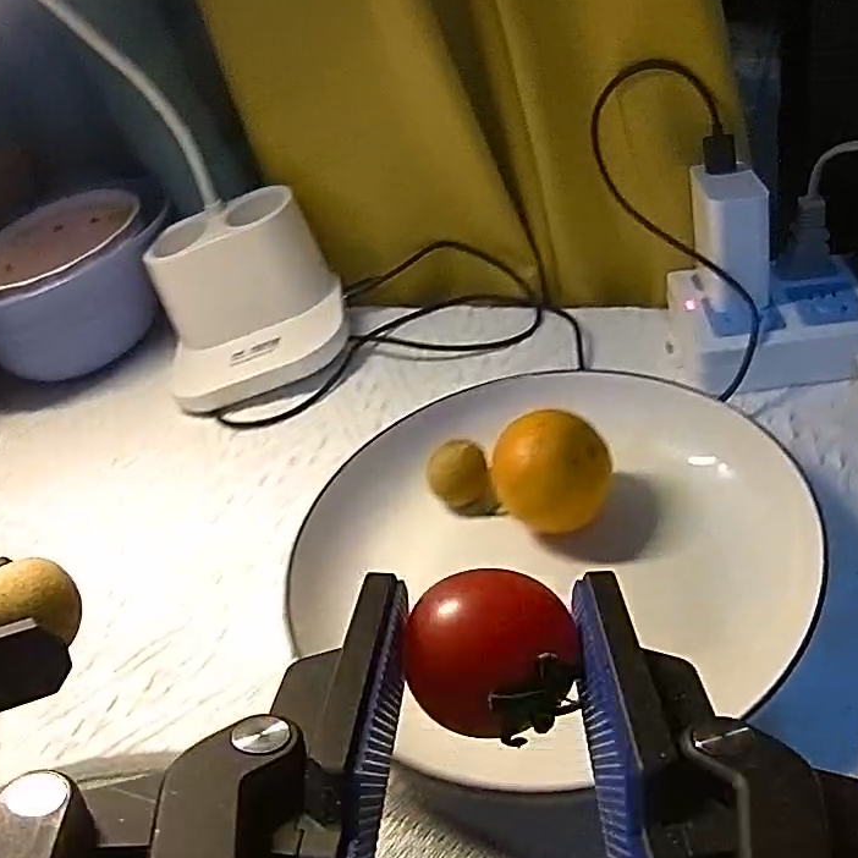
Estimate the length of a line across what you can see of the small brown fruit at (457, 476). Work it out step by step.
Actual size ~ 3.0 cm
Edge pixels: (449, 439), (466, 515)
Apparent size = sqrt((466 - 449)**2 + (515 - 439)**2) = 78 px
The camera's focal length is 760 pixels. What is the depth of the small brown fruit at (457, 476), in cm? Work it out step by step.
Distance from the camera = focal length * actual size / apparent size = 760 * 3.0 / 78 = 29.2 cm
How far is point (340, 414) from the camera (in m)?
0.359
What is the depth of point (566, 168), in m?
0.352
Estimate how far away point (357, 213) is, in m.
0.404
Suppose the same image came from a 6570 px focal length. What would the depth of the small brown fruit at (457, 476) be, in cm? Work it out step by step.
Distance from the camera = focal length * actual size / apparent size = 6570 * 3.0 / 78 = 252.7 cm
